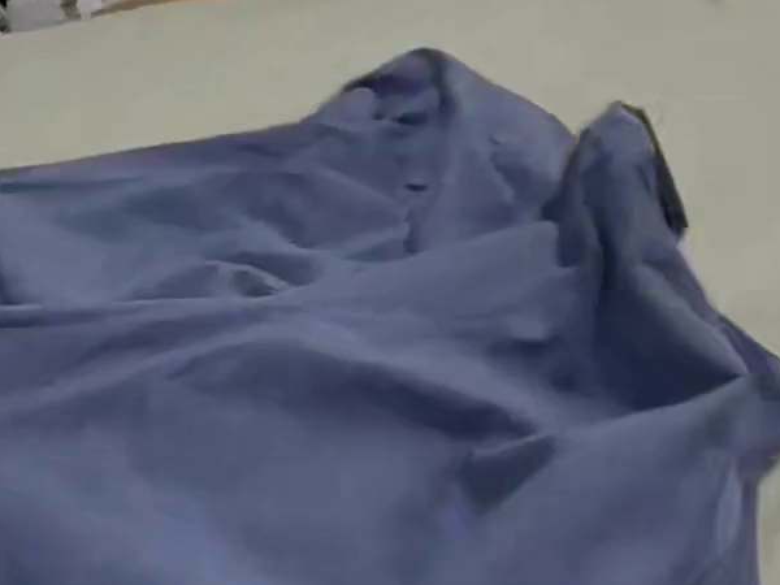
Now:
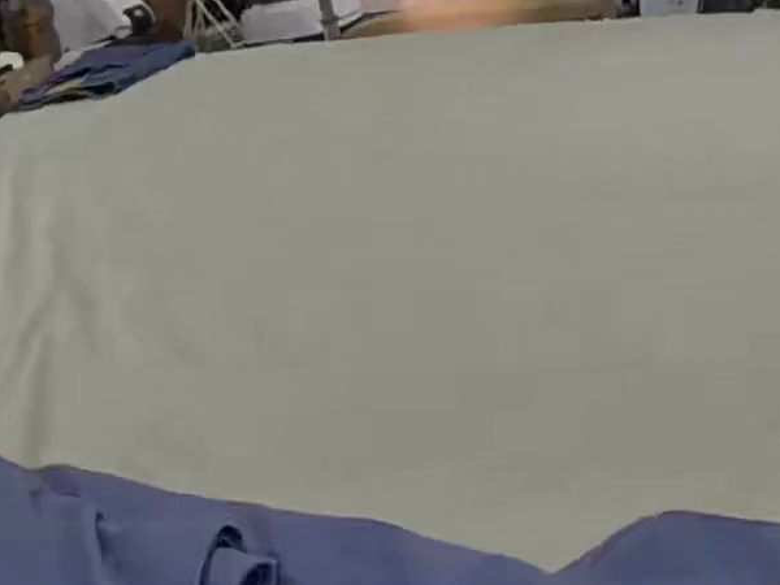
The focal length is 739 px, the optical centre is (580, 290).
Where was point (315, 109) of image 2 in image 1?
out of view
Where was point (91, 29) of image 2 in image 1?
out of view
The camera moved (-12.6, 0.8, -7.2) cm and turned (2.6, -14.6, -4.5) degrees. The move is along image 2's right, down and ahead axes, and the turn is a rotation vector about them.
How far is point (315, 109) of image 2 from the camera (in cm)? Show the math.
In image 1: out of view, so can't triangulate
Estimated depth ≈ 76.7 cm
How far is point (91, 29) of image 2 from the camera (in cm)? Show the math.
In image 1: out of view, so can't triangulate
Estimated depth ≈ 329.4 cm
